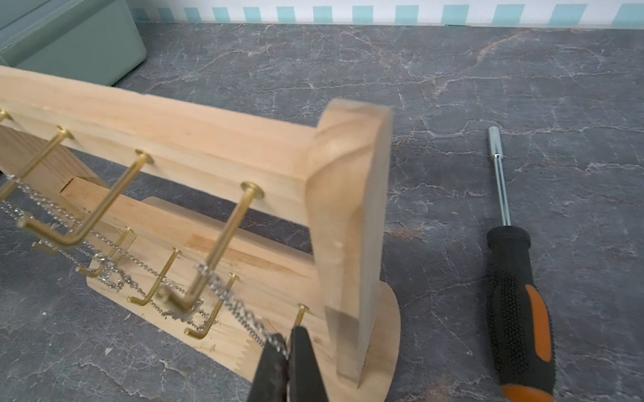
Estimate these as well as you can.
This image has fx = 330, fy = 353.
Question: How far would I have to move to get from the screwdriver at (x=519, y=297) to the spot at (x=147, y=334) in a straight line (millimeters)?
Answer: About 254 mm apart.

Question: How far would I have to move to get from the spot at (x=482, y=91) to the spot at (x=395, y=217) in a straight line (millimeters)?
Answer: About 168 mm apart.

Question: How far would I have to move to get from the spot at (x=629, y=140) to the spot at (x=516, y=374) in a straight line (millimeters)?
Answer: About 226 mm apart.

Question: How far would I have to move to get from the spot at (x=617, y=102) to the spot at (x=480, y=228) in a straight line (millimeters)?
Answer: About 184 mm apart.

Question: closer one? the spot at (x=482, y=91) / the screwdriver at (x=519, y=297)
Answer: The screwdriver at (x=519, y=297) sits closer.

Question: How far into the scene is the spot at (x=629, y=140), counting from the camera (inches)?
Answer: The spot at (x=629, y=140) sits about 11.7 in away.

